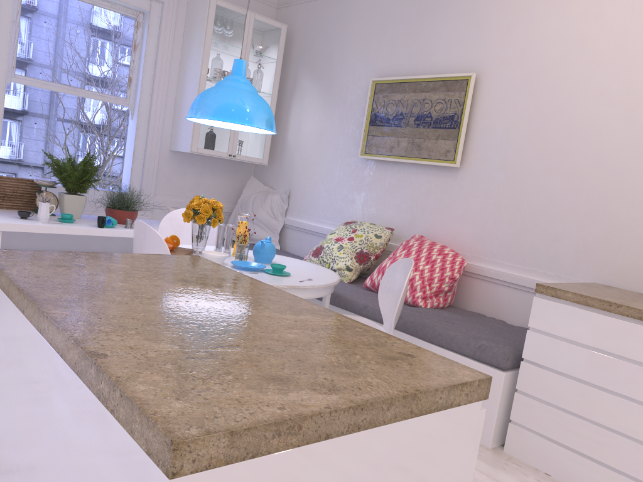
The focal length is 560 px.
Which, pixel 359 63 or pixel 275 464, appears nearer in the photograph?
pixel 275 464

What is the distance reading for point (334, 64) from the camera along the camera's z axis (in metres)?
4.84

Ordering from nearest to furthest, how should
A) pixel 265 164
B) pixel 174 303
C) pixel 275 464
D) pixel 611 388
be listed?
pixel 275 464, pixel 174 303, pixel 611 388, pixel 265 164

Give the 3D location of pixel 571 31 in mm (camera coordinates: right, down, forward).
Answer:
(1470, -1234, 3272)

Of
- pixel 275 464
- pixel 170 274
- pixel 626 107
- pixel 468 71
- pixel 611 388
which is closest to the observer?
pixel 275 464

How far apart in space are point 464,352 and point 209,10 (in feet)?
11.5

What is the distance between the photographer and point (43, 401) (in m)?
1.00

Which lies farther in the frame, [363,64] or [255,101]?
[363,64]

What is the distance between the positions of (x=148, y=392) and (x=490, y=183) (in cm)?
323

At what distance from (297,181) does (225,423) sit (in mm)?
4524

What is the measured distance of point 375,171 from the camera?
4415 mm

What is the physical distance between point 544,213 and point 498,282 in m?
0.52

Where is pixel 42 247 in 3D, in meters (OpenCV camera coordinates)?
(-2.26, 0.05, 4.51)

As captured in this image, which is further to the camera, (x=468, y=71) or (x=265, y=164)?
(x=265, y=164)

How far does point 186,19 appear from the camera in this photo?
4918 millimetres

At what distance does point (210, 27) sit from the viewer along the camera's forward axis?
15.3ft

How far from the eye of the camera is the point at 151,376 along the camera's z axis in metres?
0.80

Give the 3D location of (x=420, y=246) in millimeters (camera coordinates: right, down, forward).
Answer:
(655, 35, 3690)

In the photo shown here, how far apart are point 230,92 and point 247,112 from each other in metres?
0.16

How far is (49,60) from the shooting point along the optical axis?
443cm

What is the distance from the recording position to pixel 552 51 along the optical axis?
3356 mm

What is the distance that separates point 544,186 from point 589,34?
2.91 feet

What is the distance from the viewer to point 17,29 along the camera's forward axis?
4.25 m
